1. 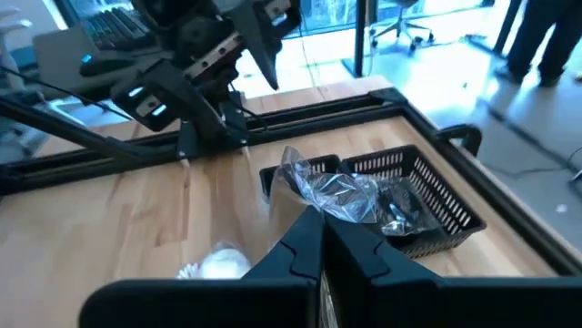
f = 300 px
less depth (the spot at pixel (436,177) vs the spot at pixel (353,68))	spot at pixel (436,177)
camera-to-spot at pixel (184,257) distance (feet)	1.2
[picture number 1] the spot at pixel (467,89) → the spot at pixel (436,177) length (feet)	7.7
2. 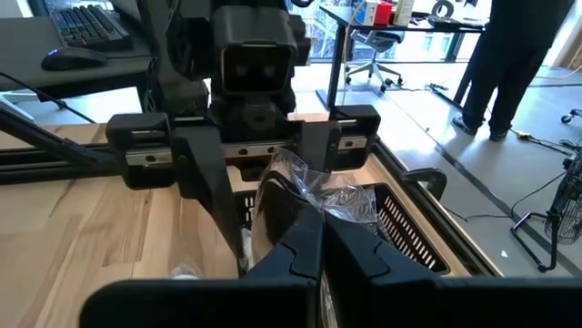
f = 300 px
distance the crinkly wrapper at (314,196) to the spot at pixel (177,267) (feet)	1.0
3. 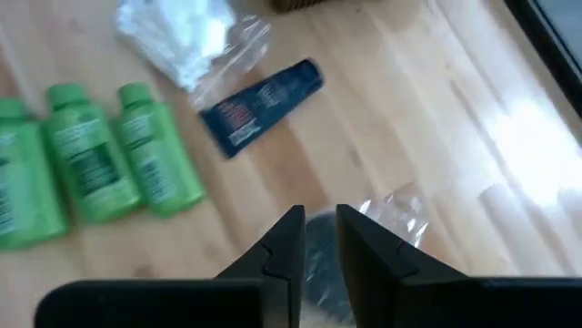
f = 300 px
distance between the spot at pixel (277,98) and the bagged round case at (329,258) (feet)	0.4
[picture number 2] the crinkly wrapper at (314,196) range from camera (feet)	0.4
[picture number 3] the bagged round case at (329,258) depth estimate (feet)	0.7
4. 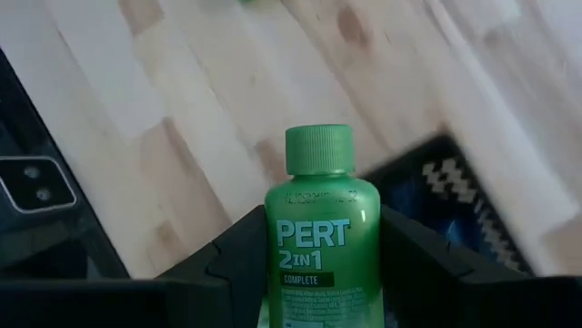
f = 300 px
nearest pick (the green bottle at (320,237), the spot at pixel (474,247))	green bottle at (320,237)
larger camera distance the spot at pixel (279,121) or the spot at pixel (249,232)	spot at pixel (279,121)
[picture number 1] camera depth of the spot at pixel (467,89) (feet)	7.7
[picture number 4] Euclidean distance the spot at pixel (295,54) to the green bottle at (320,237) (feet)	0.6
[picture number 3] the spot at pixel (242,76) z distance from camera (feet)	0.8
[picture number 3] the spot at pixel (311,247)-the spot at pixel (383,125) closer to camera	spot at pixel (311,247)
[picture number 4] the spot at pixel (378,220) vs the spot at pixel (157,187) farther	spot at pixel (157,187)
